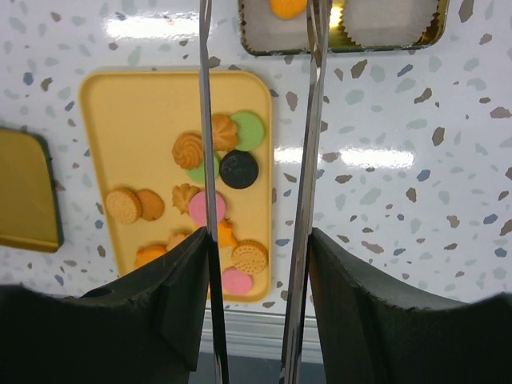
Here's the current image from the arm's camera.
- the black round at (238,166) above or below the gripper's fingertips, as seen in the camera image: above
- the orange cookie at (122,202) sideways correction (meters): left by 0.18
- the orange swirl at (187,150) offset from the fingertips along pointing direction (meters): 0.18
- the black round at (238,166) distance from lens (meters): 0.36
